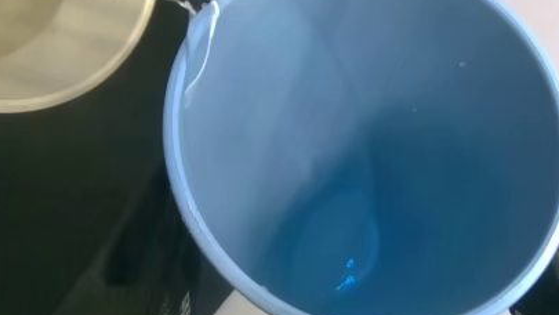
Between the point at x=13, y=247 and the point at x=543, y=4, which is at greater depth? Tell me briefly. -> That's the point at x=543, y=4.
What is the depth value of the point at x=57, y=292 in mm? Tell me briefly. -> Looks like 247 millimeters.
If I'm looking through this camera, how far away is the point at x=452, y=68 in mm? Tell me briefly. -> The point at x=452, y=68 sits about 101 millimeters away.
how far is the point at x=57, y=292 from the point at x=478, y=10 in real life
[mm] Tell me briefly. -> About 246 millimeters, straight-line.
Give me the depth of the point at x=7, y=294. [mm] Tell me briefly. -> 223 millimeters or so.
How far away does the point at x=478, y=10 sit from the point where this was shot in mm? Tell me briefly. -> The point at x=478, y=10 sits about 90 millimeters away.
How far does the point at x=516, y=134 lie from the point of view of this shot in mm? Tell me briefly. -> About 90 millimeters from the camera.
